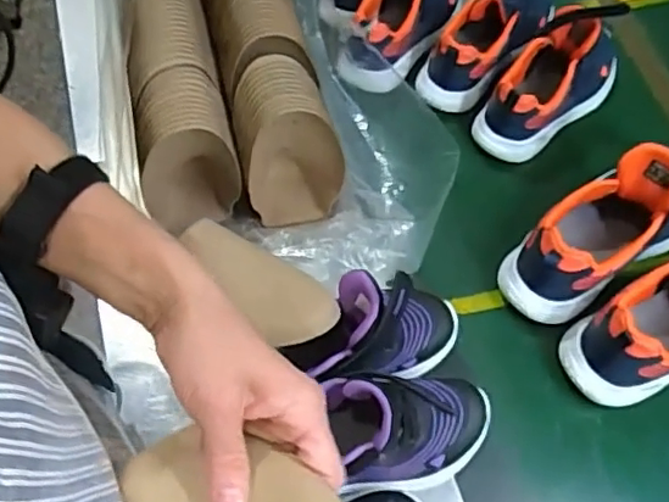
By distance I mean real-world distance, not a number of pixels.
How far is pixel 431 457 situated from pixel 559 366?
0.571ft

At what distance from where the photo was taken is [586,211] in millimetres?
718

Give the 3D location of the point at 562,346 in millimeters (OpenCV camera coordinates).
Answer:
(204, 87, 640)

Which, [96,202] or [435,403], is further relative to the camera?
[435,403]

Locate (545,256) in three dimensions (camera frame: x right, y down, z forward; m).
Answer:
(0.181, 0.005, 0.616)

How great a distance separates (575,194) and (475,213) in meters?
0.115

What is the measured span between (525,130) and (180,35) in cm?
35.4

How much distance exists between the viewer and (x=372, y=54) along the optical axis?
74.3 centimetres

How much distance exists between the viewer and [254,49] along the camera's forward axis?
601 millimetres

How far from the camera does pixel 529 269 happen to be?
0.640m

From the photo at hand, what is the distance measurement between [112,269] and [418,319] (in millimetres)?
299

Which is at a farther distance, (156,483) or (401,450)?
(401,450)

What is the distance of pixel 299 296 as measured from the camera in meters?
0.541

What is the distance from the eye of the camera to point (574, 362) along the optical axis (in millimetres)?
633

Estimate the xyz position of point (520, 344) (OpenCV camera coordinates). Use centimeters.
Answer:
(17.5, 8.9, 67.0)

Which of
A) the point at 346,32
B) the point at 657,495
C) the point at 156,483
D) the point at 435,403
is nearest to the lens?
the point at 156,483

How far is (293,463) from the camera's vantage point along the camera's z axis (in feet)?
1.131

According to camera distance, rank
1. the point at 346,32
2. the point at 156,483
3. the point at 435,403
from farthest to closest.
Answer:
the point at 346,32
the point at 435,403
the point at 156,483

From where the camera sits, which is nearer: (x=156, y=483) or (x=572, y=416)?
(x=156, y=483)

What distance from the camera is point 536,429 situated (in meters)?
0.637

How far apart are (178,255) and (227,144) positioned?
0.776 ft

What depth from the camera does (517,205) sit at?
74.1 centimetres

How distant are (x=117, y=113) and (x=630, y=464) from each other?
55.1 cm
